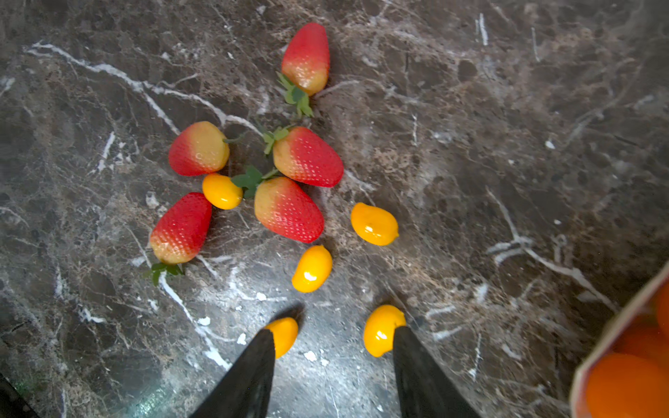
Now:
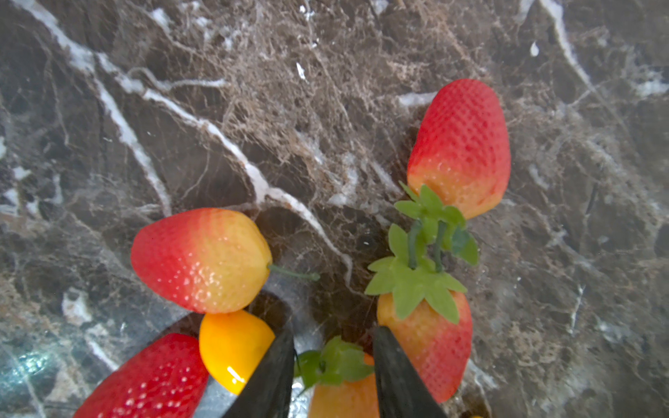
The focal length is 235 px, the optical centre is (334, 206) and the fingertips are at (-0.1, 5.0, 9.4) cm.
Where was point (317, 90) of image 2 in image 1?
[240, 61]
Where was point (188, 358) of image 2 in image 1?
[196, 198]
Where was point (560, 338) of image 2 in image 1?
[408, 150]
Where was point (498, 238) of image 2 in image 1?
[353, 103]
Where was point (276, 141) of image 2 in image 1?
[225, 92]
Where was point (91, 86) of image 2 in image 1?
[143, 97]
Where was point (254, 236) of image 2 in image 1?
[215, 128]
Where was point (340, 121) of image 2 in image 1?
[254, 72]
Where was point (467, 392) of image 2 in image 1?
[357, 196]
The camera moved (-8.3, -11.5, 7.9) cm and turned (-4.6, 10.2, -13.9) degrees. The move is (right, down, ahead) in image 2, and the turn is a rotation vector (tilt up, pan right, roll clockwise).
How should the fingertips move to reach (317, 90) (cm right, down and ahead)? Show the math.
Same point in image 1: (240, 61)
Lens distortion: small, but non-square pixels can throw off triangulation
Depth: about 11.6 cm
Right of the camera: about -0.8 cm
Down from the camera: about -5.4 cm
Offset = (right, down, depth) - fingertips = (-0.8, -5.4, 11.6) - (-0.1, 5.0, 9.4) = (-0.7, -10.4, 2.2) cm
Between the fingers? no
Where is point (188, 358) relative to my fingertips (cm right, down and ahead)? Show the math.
Same point in image 1: (196, 198)
Lens distortion: small
Without the rotation = (196, 198) rotated by (4.6, -10.2, 13.9) degrees = (140, 133)
Shift in y = 133 - 358 = -225 px
Pixels from centre = 133 - 206 = -73 px
Depth = (focal length * move down - pixels from centre * move ahead) / shift = (235 * (-11.5) - (-73) * 7.9) / (-225) = (-2702.5 - (-576.7)) / (-225) = -2125.8 / (-225) = 9.4 cm
Right of the camera: about -5.9 cm
Down from the camera: about 5.7 cm
Offset = (right, down, depth) - fingertips = (-5.9, 5.7, 9.4) - (-0.1, 5.0, 9.4) = (-5.8, 0.7, 0.0) cm
Between the fingers? no
